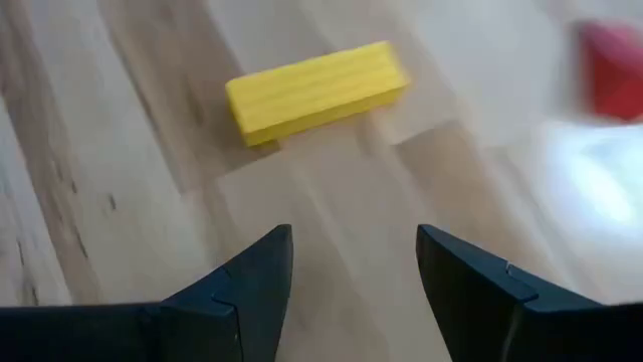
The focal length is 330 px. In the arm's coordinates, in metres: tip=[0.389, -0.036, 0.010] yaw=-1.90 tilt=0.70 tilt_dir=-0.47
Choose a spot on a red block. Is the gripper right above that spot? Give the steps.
Red block: pixel (613, 41)
Spot straight below the gripper: (348, 246)
Gap right in the image ≈ 0.150 m
Gap up in the image ≈ 0.115 m
Image right, in the arm's axes = (cos(yaw), sin(yaw)) = (cos(-1.90), sin(-1.90)) = (-0.323, -0.946)
Image up, in the arm's axes = (-sin(yaw), cos(yaw)) = (0.946, -0.323)
Move = gap right × image right + gap up × image up = 0.150 × (-0.323, -0.946) + 0.115 × (0.946, -0.323) = (0.060, -0.179) m
Goal = tip + move = (0.389, -0.036) + (0.060, -0.179) = (0.449, -0.215) m
Length of the move = √(0.060² + (-0.179)²) = 0.189 m
Lined up (within 0.02 m)? 0.189 ≥ 0.02, so no
